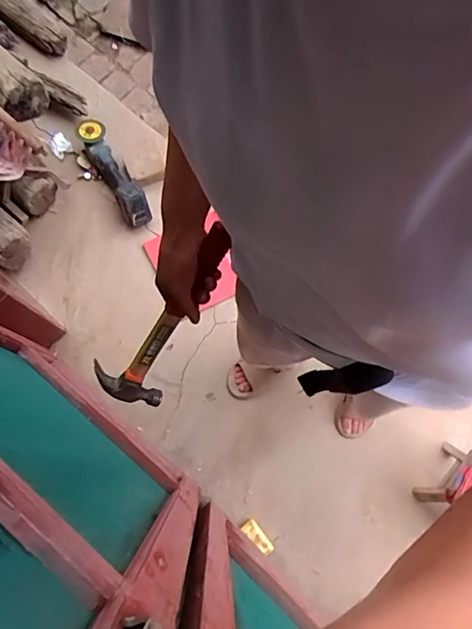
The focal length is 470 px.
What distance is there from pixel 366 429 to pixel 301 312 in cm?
113.4

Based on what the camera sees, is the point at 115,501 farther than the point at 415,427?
No

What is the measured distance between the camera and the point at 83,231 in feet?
5.303

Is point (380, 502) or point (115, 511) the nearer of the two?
point (115, 511)

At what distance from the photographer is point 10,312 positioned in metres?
1.136

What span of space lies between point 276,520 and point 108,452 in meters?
0.541

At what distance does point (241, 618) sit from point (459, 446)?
79.9 centimetres

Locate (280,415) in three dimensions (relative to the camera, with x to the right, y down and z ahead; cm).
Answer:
(13.2, 30.2, 140.7)

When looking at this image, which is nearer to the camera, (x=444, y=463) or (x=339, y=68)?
(x=339, y=68)

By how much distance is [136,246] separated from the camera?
159.4 cm

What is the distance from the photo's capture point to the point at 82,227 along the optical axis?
5.267ft

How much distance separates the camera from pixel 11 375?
0.931 metres

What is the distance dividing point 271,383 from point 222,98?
1230mm

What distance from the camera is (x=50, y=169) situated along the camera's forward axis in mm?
1534

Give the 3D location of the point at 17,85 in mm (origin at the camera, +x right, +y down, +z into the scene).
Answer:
(-563, -588, 1218)

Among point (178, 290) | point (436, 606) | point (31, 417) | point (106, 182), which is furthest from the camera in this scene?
point (106, 182)

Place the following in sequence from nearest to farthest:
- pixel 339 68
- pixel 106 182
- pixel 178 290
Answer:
pixel 339 68 → pixel 178 290 → pixel 106 182

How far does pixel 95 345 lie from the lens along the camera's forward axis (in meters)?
1.448

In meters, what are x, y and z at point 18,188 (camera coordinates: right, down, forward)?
(-0.667, -0.385, 1.446)

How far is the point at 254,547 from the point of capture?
127.5 cm

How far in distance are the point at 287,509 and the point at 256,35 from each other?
1305 mm

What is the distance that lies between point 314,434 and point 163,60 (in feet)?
4.160

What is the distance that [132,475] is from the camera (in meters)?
1.051
